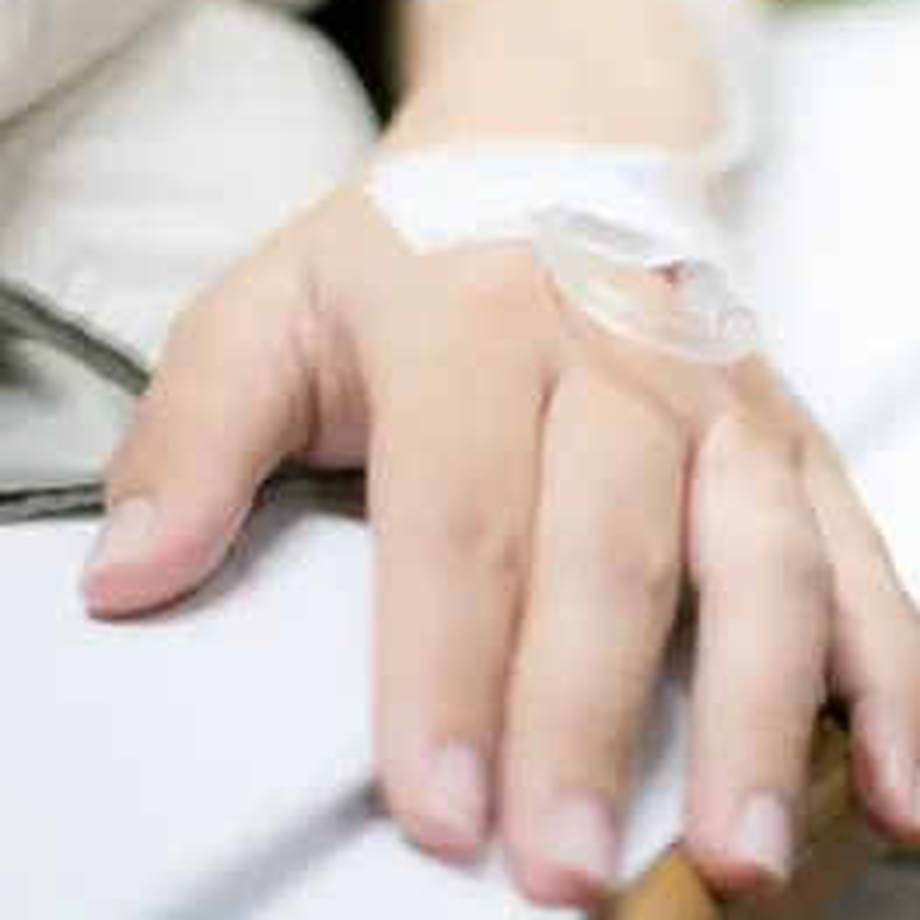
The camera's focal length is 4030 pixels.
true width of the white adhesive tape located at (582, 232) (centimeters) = 2.3
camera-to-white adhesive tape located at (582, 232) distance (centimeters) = 61.3
